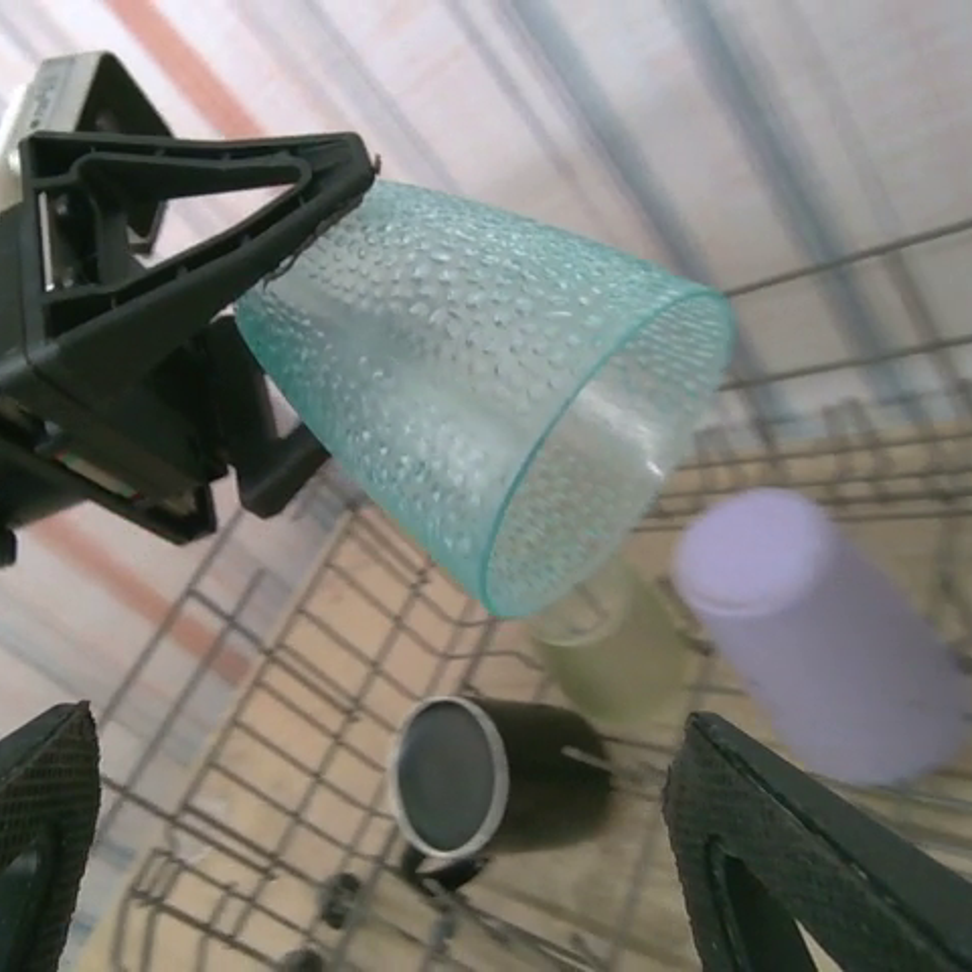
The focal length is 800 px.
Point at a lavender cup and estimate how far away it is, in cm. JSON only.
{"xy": [827, 638], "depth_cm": 29.9}
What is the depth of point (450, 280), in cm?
15.3
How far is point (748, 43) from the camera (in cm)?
43.6
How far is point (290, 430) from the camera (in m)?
0.244
